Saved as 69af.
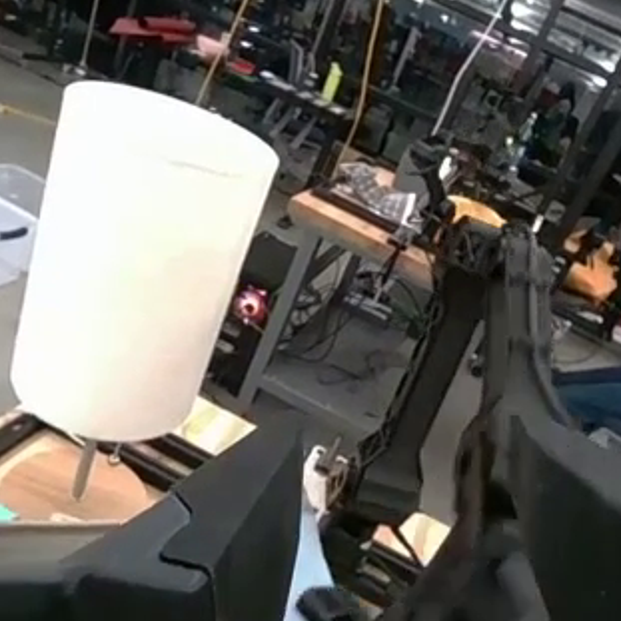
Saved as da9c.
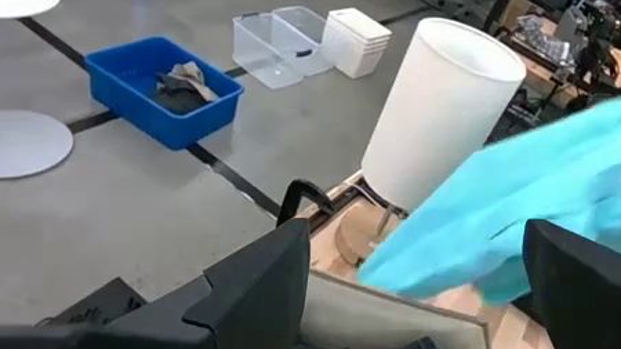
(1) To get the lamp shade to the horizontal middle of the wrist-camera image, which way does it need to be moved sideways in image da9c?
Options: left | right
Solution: left
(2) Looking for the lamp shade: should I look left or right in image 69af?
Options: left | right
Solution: left
